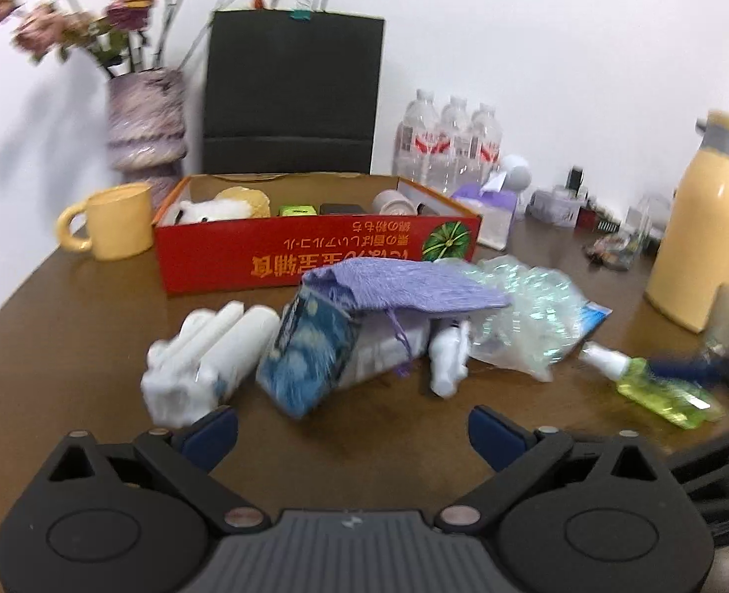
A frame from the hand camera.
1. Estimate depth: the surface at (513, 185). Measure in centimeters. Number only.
68
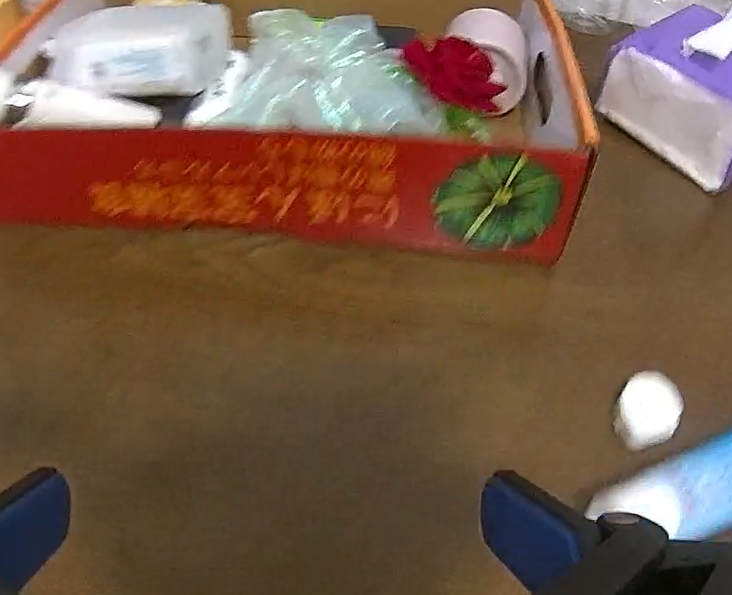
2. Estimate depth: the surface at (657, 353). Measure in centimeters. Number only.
29
